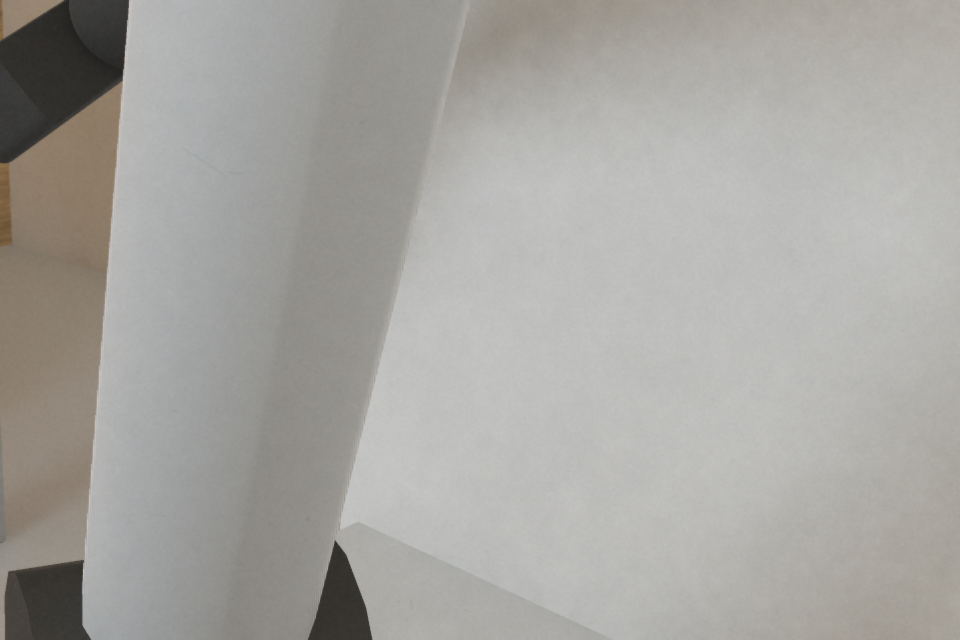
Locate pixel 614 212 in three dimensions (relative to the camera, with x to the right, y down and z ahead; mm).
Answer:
(53, -43, 548)

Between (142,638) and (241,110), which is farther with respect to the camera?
(142,638)

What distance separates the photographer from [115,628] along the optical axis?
303mm

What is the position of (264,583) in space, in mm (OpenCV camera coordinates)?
(-45, 56, 291)

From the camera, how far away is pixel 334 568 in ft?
1.141

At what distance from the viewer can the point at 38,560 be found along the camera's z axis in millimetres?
2466

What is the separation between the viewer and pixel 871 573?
509mm

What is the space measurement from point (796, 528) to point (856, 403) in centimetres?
5.8

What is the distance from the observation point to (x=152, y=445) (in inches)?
10.44

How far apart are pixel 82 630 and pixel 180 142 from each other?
0.144 m

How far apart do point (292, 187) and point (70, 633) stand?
146mm

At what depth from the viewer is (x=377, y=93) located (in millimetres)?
217

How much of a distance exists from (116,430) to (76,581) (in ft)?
0.248

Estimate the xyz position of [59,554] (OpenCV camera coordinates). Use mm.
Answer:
(-759, 423, 2491)

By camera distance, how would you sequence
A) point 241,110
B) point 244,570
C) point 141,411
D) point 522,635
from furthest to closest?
point 522,635 > point 244,570 > point 141,411 > point 241,110

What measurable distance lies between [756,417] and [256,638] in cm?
27.3

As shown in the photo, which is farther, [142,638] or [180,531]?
[142,638]

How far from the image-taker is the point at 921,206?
468 millimetres

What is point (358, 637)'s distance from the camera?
33.8 centimetres

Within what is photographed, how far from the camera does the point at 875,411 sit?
494mm

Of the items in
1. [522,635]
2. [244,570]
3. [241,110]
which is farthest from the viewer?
[522,635]

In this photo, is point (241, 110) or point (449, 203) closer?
point (241, 110)

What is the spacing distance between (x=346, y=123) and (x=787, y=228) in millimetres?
313
